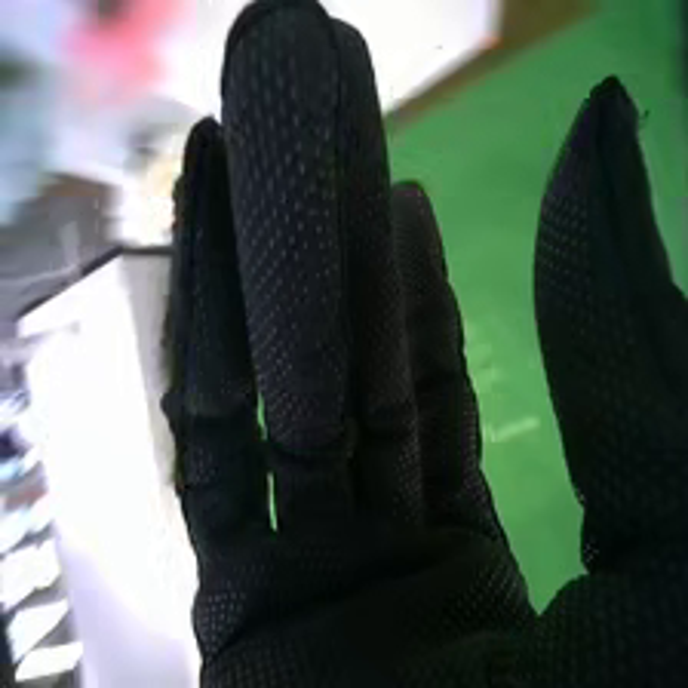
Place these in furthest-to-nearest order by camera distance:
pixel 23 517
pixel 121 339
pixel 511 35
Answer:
pixel 23 517 > pixel 121 339 > pixel 511 35

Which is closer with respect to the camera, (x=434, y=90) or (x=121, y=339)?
(x=434, y=90)

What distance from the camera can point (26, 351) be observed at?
8.831 ft

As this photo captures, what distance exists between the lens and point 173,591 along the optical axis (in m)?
2.58

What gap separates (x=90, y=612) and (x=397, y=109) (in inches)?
134.47

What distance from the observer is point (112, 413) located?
102.08 inches

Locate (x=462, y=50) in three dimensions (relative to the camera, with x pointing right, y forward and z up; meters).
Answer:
(0.100, 0.300, 0.142)

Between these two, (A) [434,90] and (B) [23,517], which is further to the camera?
(B) [23,517]

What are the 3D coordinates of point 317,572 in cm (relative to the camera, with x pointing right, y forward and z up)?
(-0.6, 7.3, -2.7)

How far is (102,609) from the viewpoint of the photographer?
2.69m

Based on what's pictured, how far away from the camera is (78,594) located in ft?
8.94

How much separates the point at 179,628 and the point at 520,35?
299.7cm

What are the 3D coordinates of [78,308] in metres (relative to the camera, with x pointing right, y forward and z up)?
(-2.035, 2.600, 0.140)

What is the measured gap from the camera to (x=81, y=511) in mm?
2688

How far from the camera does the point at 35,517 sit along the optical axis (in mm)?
3465

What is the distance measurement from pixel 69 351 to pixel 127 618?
123.7 cm

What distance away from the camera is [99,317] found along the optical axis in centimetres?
257.7

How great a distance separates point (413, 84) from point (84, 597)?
11.326 feet

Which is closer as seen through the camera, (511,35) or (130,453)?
(511,35)

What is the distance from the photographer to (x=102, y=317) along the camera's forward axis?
2575 millimetres

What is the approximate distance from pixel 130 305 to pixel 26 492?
83.12 inches

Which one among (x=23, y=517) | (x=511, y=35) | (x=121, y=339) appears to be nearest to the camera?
(x=511, y=35)

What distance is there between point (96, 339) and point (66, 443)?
559 mm
